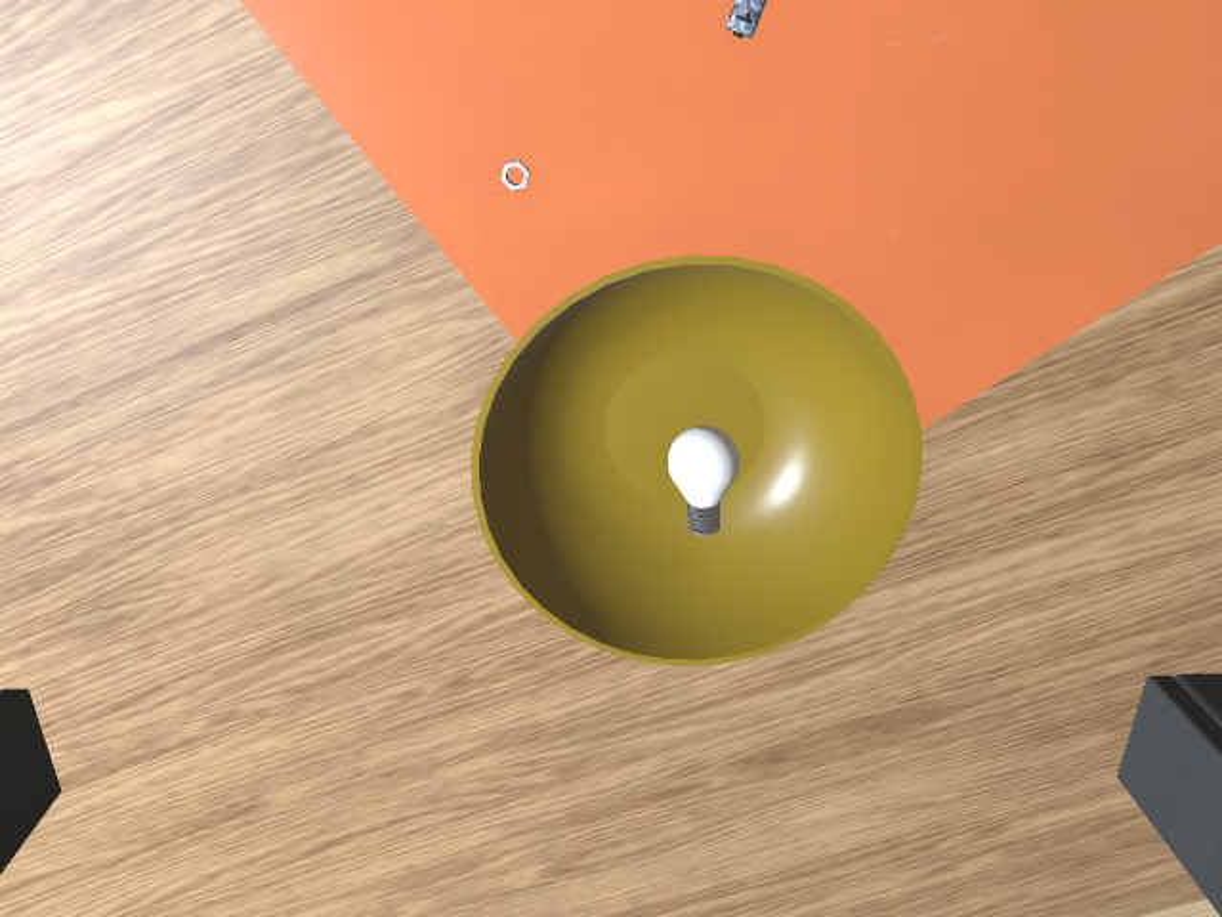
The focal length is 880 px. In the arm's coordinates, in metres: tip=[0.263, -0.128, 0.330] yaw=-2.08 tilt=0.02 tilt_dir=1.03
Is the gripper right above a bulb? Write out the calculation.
Bulb: at (703, 474)
Spot straight below the gripper: (607, 210)
Error right in the picture ≈ 0.039 m
Error up in the picture ≈ -0.097 m
Picture right, in the arm's axes = (cos(yaw), sin(yaw)) = (cos(-2.08), sin(-2.08)) = (-0.487, -0.873)
Picture up, in the arm's axes = (-sin(yaw), cos(yaw)) = (0.873, -0.487)
Move = error right × picture right + error up × picture up = 0.039 × (-0.487, -0.873) + (-0.097) × (0.873, -0.487) = (-0.104, 0.013) m
Target = tip + move = (0.263, -0.128) + (-0.104, 0.013) = (0.159, -0.115) m
Distance to move = √((-0.104)² + 0.013²) = 0.105 m
Lined up (within 0.02 m)? 0.105 ≥ 0.02, so no
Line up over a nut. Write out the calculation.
Nut: at (508, 182)
Spot straight below the gripper: (607, 210)
Error right in the picture ≈ -0.037 m
Error up in the picture ≈ 0.010 m
Picture right, in the arm's axes = (cos(yaw), sin(yaw)) = (cos(-2.08), sin(-2.08)) = (-0.487, -0.873)
Picture up, in the arm's axes = (-sin(yaw), cos(yaw)) = (0.873, -0.487)
Move = error right × picture right + error up × picture up = -0.037 × (-0.487, -0.873) + 0.010 × (0.873, -0.487) = (0.027, 0.027) m
Target = tip + move = (0.263, -0.128) + (0.027, 0.027) = (0.290, -0.101) m
Distance to move = √(0.027² + 0.027²) = 0.038 m
Already lined up (within 0.02 m)? 0.038 ≥ 0.02, so no
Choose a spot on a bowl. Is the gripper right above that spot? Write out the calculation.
Bowl: at (619, 423)
Spot straight below the gripper: (607, 210)
Error right in the picture ≈ 0.005 m
Error up in the picture ≈ -0.088 m
Picture right, in the arm's axes = (cos(yaw), sin(yaw)) = (cos(-2.08), sin(-2.08)) = (-0.487, -0.873)
Picture up, in the arm's axes = (-sin(yaw), cos(yaw)) = (0.873, -0.487)
Move = error right × picture right + error up × picture up = 0.005 × (-0.487, -0.873) + (-0.088) × (0.873, -0.487) = (-0.079, 0.038) m
Target = tip + move = (0.263, -0.128) + (-0.079, 0.038) = (0.184, -0.090) m
Distance to move = √((-0.079)² + 0.038²) = 0.088 m
Lined up (within 0.02 m)? 0.088 ≥ 0.02, so no
